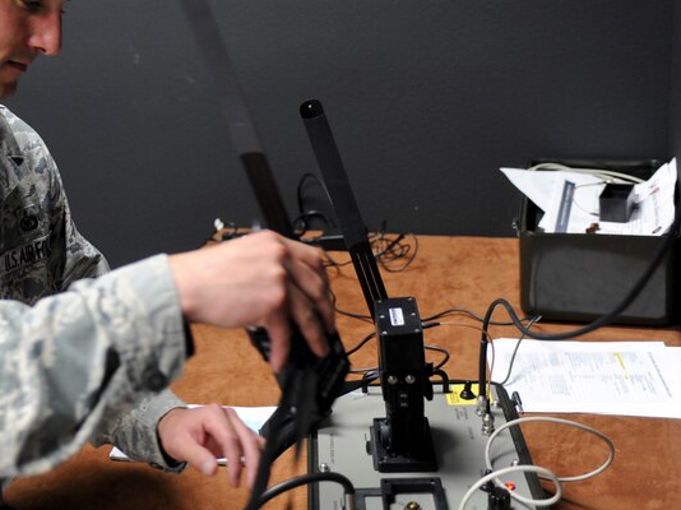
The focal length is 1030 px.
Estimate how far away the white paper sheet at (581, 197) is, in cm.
188.7
